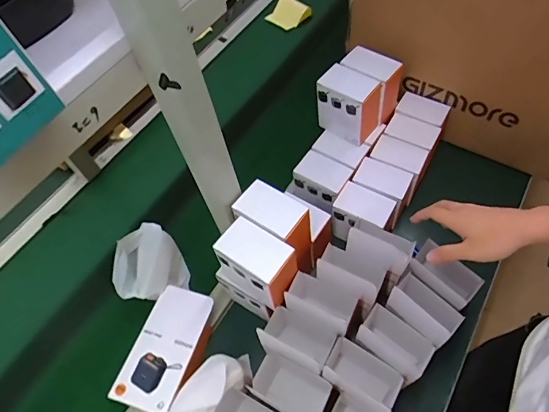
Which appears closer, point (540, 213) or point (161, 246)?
point (540, 213)

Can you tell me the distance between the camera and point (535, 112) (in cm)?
97.7

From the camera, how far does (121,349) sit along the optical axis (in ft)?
2.494

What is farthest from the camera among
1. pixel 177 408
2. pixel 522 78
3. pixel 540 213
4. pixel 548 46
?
pixel 522 78

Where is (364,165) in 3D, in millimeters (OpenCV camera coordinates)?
(168, -75, 752)

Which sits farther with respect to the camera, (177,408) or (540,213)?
(177,408)

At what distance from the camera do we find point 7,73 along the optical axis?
292mm

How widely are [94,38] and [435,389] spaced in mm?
663

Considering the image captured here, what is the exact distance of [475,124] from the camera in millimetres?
795

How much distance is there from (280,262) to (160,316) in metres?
0.266

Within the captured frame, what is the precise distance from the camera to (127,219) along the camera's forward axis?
3.483 feet

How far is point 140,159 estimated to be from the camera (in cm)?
104.9

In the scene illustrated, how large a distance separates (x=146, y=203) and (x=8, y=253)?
12.37 inches

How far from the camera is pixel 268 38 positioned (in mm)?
1175

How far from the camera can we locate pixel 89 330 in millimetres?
751

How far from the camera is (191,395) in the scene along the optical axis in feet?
1.929

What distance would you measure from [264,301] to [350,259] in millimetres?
160

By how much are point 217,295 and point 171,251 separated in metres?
0.115

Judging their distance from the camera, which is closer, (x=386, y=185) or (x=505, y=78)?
(x=386, y=185)

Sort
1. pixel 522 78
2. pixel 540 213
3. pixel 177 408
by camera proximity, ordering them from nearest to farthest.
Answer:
pixel 540 213 → pixel 177 408 → pixel 522 78

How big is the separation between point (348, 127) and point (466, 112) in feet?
0.814

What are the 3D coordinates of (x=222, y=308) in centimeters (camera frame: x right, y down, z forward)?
(-9.1, 18.1, 73.6)

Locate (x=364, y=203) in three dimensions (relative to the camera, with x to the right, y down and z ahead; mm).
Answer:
(158, -4, 709)
